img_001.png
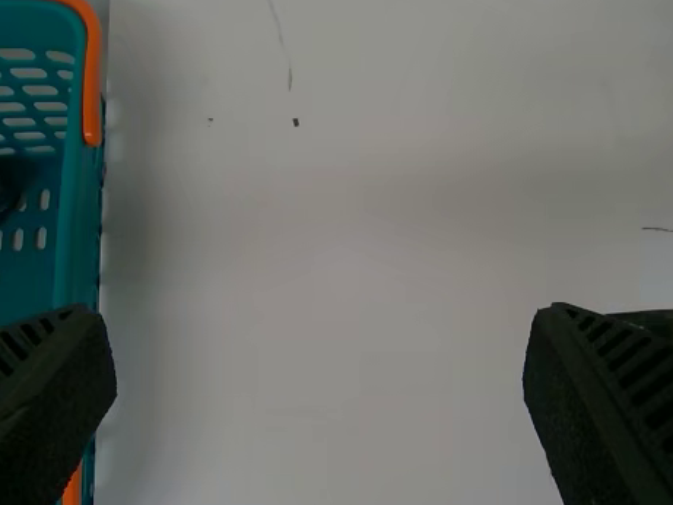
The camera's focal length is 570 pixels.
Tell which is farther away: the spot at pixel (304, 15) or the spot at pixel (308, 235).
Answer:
the spot at pixel (304, 15)
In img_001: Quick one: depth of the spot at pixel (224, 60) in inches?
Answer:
16.2 inches
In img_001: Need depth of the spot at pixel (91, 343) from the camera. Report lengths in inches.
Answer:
4.2 inches
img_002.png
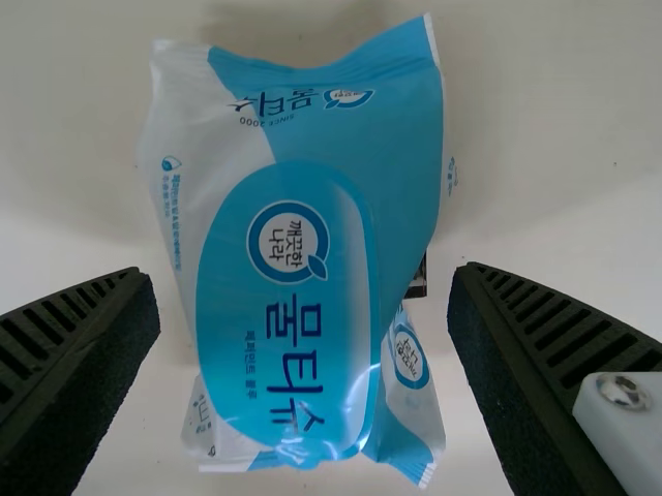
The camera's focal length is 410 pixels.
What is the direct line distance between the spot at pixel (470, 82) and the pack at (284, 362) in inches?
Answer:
4.4 inches
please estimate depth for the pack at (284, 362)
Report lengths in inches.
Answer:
3.8 inches
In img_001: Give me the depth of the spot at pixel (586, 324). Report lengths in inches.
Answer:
4.0 inches
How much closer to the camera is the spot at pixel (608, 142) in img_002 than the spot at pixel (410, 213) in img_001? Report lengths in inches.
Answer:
9.2 inches
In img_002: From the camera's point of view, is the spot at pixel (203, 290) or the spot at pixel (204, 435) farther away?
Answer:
the spot at pixel (204, 435)
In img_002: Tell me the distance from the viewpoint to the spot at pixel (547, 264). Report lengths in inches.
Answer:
6.2 inches
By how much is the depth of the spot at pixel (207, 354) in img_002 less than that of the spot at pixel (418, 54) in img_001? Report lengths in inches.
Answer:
12.7 inches
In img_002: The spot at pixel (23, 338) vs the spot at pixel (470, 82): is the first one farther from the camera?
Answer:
nope
